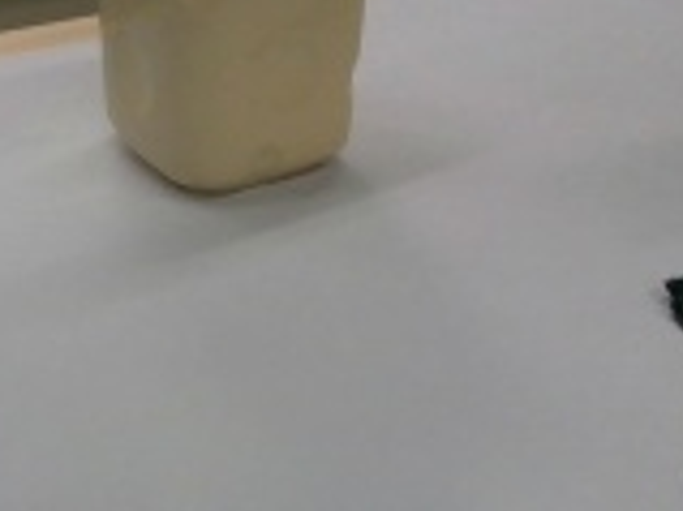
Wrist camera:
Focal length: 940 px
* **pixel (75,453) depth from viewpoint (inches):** 9
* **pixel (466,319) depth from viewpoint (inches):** 12
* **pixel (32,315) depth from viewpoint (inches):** 11
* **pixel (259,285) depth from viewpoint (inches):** 12
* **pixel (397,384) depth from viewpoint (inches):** 11
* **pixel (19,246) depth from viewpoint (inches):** 12
